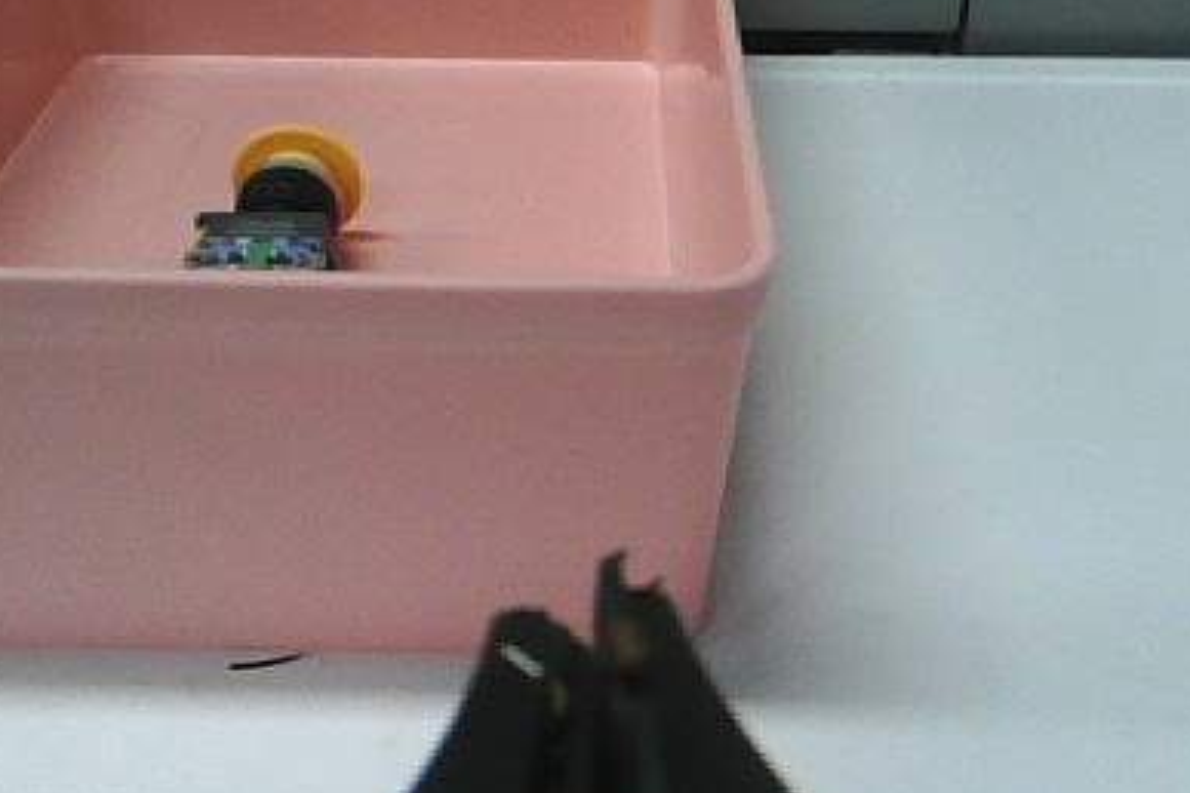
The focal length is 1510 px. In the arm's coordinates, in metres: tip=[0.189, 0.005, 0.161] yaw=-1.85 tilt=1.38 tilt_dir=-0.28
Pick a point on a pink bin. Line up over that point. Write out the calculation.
Pink bin: pixel (173, 468)
Where the gripper would land: below the image
Offset right in the image: about -0.081 m
Offset up in the image: about 0.148 m
Image right, in the arm's axes = (cos(yaw), sin(yaw)) = (cos(-1.85), sin(-1.85)) = (-0.276, -0.961)
Image up, in the arm's axes = (-sin(yaw), cos(yaw)) = (0.961, -0.276)
Move = offset right * image right + offset up * image up = -0.081 * (-0.276, -0.961) + 0.148 * (0.961, -0.276) = (0.165, 0.037) m
Goal = tip + move = (0.189, 0.005) + (0.165, 0.037) = (0.354, 0.042) m
Distance to move = sqrt(0.165^2 + 0.037^2) = 0.169 m
Lined up before the move (within 0.02 m)? 0.169 >= 0.02, so no
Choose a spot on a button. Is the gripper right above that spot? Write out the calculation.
Button: pixel (284, 204)
Where the gripper would land: below the image
Offset right in the image: about -0.085 m
Offset up in the image: about 0.295 m
Image right, in the arm's axes = (cos(yaw), sin(yaw)) = (cos(-1.85), sin(-1.85)) = (-0.276, -0.961)
Image up, in the arm's axes = (-sin(yaw), cos(yaw)) = (0.961, -0.276)
Move = offset right * image right + offset up * image up = -0.085 * (-0.276, -0.961) + 0.295 * (0.961, -0.276) = (0.307, 0.000) m
Goal = tip + move = (0.189, 0.005) + (0.307, 0.000) = (0.496, 0.005) m
Distance to move = sqrt(0.307^2 + 0.000^2) = 0.307 m
Lined up (within 0.02 m)? 0.307 >= 0.02, so no
